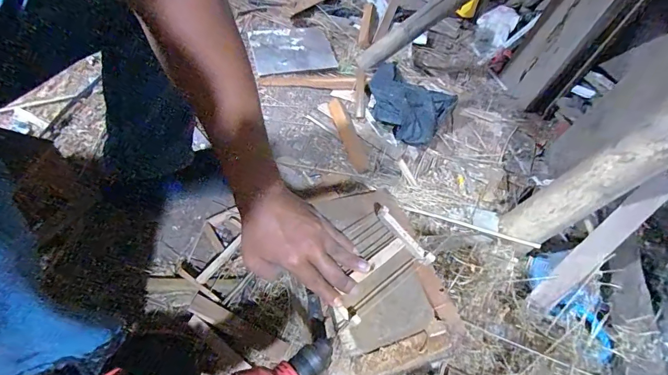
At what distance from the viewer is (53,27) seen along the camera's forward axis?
0.478 m

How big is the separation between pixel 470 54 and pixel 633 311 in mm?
931

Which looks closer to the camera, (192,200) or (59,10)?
(59,10)

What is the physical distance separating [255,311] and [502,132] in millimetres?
810

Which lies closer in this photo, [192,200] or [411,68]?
[192,200]

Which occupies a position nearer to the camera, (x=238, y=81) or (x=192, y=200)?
(x=238, y=81)

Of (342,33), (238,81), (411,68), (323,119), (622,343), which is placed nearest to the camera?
(238,81)

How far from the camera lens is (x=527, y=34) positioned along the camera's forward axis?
3.906 ft

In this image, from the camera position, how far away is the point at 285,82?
3.385ft

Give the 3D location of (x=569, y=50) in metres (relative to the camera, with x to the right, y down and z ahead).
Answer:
(0.665, -0.386, 1.056)

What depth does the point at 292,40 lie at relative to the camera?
45.12 inches

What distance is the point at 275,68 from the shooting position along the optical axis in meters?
1.040

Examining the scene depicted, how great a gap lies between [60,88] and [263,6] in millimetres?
657

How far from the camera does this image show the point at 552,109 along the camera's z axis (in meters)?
1.068

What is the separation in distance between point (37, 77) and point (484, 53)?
1.219 m

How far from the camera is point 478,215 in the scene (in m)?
0.791

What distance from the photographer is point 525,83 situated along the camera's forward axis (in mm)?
1132

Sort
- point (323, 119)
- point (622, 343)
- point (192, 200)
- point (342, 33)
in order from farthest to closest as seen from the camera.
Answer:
1. point (342, 33)
2. point (323, 119)
3. point (192, 200)
4. point (622, 343)

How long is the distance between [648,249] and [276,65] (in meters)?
0.976

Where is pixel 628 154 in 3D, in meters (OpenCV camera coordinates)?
(0.465, -0.052, 0.592)

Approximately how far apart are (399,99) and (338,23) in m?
0.469

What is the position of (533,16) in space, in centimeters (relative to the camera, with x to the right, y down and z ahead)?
(64.8, -55.3, 121.3)

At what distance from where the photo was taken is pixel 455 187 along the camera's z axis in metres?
0.878
